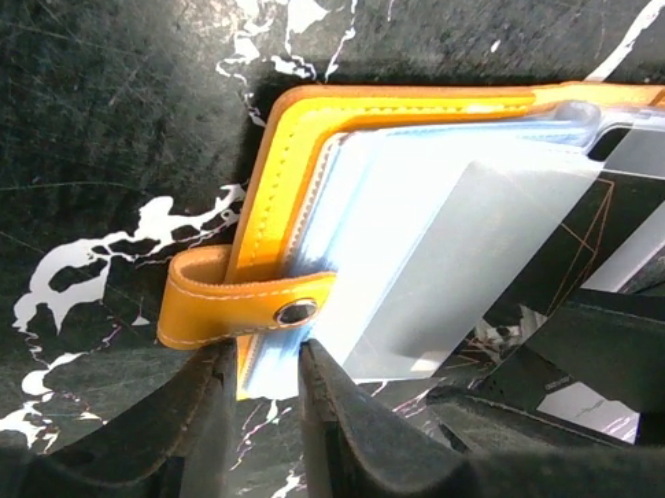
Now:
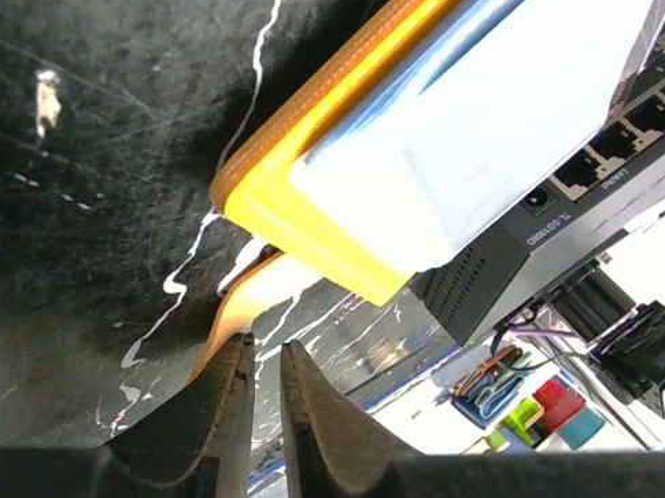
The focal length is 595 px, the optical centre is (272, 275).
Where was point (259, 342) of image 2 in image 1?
hidden
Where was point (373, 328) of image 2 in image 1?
hidden
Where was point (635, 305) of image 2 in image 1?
out of view
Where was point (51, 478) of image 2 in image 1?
on the gripper
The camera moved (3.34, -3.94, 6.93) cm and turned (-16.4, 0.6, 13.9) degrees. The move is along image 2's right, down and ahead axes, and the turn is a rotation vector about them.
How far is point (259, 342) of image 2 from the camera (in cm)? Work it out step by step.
Match in image 1: hidden, so can't triangulate
Depth ≈ 15.9 cm
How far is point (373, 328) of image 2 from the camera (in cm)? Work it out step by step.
Match in image 1: hidden, so can't triangulate
Depth ≈ 23.6 cm
